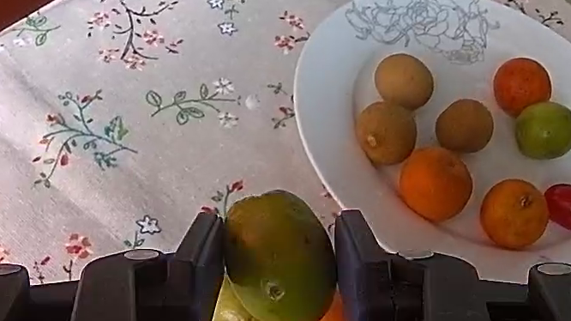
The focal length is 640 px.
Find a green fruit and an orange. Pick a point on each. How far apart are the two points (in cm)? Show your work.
Green fruit: at (281, 264), depth: about 13.2 cm
Orange: at (434, 178), depth: about 26.2 cm
Difference in the image plane: about 6.4 cm
Depth difference = 26.2 - 13.2 = 13.0 cm
Distance = sqrt(difference in the image plane^2 + depth difference^2) = sqrt(6.4^2 + 13.0^2) = 14.5 cm
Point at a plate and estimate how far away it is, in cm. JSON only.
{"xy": [462, 35], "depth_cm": 36.8}
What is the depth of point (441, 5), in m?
0.37
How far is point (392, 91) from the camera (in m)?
0.31
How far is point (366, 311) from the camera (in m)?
0.10
